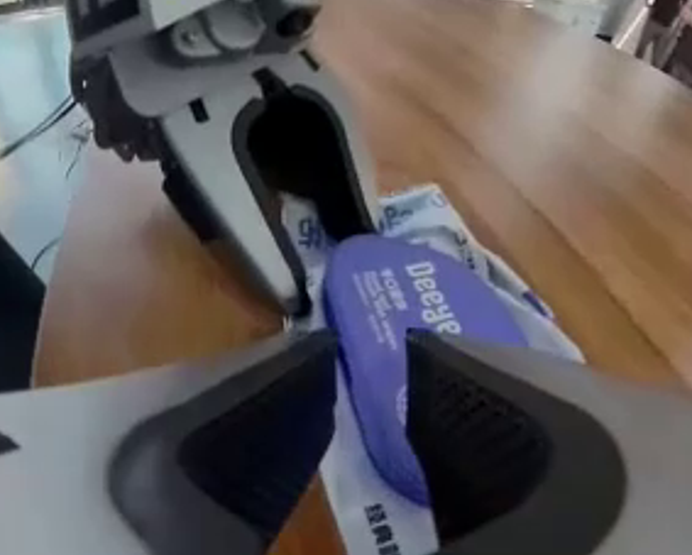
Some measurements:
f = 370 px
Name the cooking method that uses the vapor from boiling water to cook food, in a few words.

Steaming

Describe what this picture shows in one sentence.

Two robot grippers are close to a soft white pack with a purple lid, which is lying on a brown wooden table.

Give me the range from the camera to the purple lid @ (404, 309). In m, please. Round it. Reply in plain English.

That's 0.16 metres.

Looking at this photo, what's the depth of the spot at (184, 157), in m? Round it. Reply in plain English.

The spot at (184, 157) sits about 0.12 metres away.

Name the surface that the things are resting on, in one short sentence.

They are on a brown wooden table.

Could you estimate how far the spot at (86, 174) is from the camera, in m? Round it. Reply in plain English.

Estimated at 0.23 metres.

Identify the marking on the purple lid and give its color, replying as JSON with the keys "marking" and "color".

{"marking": "printed text", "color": "white"}

